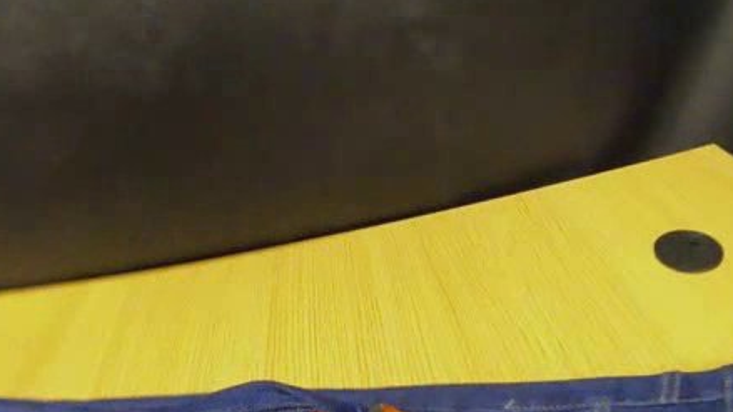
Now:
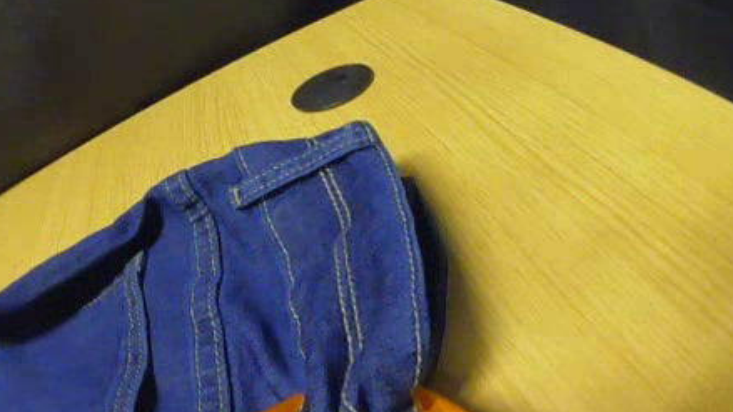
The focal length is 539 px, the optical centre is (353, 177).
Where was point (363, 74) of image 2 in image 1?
[712, 246]
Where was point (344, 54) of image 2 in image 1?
[681, 217]
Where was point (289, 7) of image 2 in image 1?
[603, 144]
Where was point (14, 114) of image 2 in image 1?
[339, 174]
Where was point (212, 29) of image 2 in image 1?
[550, 146]
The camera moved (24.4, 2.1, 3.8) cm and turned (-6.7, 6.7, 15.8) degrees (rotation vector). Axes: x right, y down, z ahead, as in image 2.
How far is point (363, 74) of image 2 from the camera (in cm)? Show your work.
In image 1: (712, 246)
Lens distortion: too large to triangulate
Estimated depth ≈ 37.9 cm
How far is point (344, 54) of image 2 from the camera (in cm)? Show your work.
In image 1: (681, 217)
Lens distortion: too large to triangulate
Estimated depth ≈ 41.9 cm
